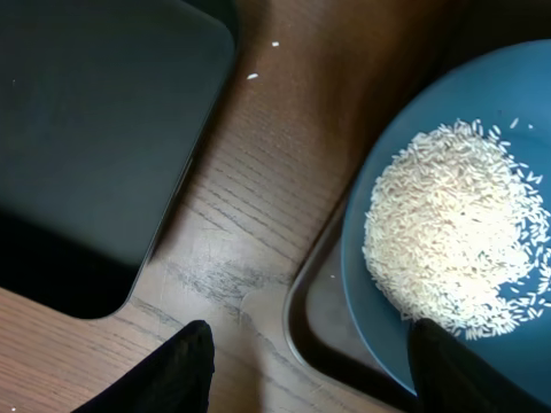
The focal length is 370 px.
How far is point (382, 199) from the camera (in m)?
0.217
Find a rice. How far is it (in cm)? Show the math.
Position in the image: (448, 247)
Endpoints: (366, 259), (544, 209)
Size in the image = sqrt((544 - 366)^2 + (259 - 209)^2) = 185 px
Real size: about 11.5 cm
Distance = focal length * real size / size in the image = 370 * 11.5 / 185 = 23.0 cm
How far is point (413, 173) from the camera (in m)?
0.215
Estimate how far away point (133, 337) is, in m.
0.246
